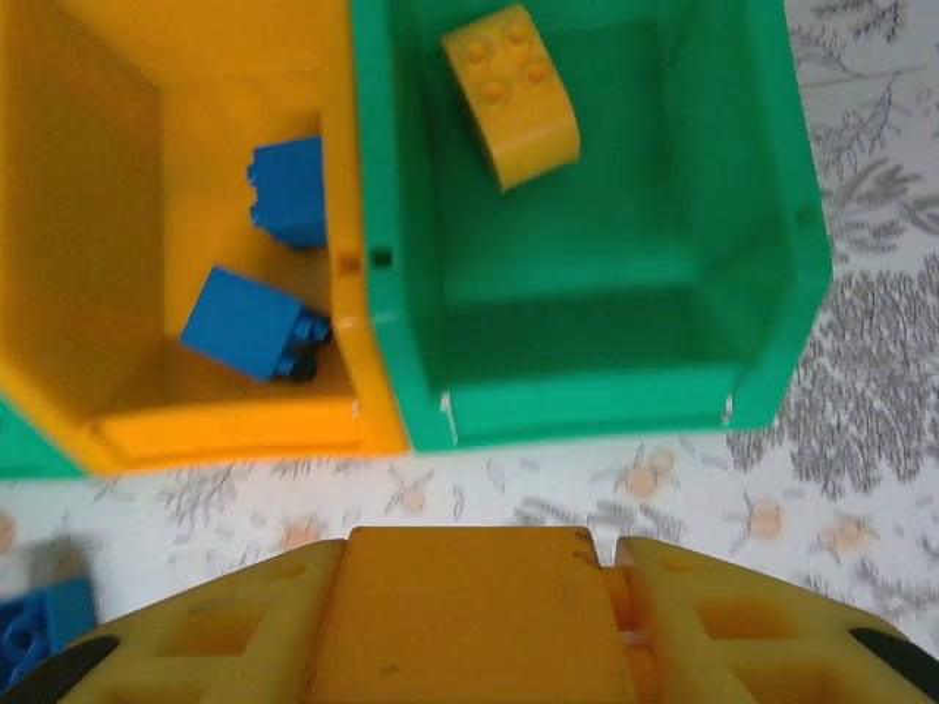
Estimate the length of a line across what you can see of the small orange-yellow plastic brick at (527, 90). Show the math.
True size ~ 3.2 cm
Endpoints: (472, 113), (559, 77)
Size in the image = sqrt((559 - 472)**2 + (113 - 77)**2) = 94 px
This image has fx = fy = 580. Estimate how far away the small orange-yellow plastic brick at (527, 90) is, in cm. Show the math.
Distance from the camera = focal length * true size / size in the image = 580 * 3.2 / 94 = 19.7 cm
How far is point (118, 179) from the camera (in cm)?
22.1
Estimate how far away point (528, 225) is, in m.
0.23
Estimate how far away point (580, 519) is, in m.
0.22
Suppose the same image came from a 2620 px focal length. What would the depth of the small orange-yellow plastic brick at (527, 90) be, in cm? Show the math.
Distance from the camera = focal length * true size / size in the image = 2620 * 3.2 / 94 = 89.2 cm
